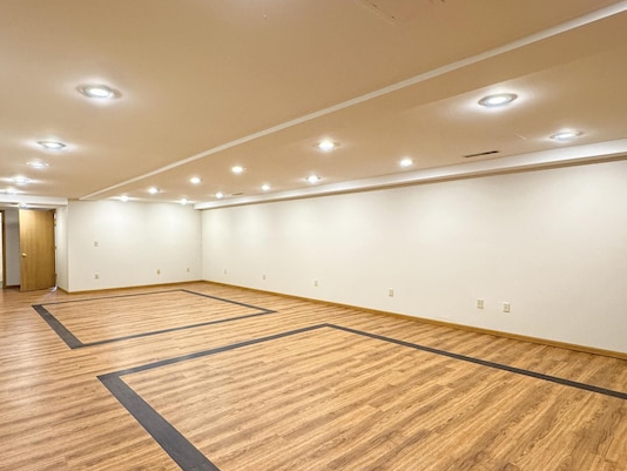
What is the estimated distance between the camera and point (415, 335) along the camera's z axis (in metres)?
5.27

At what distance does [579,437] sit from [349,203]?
17.0 ft

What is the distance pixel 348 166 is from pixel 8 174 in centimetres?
517

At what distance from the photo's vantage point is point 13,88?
7.54 ft

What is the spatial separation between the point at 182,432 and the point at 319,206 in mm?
5764

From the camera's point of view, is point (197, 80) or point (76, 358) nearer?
point (197, 80)

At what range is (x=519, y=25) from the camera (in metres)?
1.79

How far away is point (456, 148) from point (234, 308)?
4.80m

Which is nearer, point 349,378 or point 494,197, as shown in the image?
point 349,378

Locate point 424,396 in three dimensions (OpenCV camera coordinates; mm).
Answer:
(966, 1418, 3209)

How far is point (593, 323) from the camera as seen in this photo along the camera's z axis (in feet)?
15.2

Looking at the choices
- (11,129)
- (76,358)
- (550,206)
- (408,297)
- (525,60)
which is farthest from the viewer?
(408,297)

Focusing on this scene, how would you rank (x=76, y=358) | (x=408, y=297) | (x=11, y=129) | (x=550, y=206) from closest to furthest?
1. (x=11, y=129)
2. (x=76, y=358)
3. (x=550, y=206)
4. (x=408, y=297)

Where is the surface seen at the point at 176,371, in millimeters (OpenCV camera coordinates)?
(-1422, 1413, 3613)

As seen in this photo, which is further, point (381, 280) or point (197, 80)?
point (381, 280)

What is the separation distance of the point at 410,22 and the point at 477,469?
8.21 feet

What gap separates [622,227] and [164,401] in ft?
17.3

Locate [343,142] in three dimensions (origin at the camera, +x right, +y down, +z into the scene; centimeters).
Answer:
(30, -97, 391)

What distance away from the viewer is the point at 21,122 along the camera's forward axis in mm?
2955

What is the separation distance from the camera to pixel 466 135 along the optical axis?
3802 mm

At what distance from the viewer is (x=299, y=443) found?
242cm

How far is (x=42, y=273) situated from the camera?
8997 millimetres

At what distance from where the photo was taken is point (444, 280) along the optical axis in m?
5.88
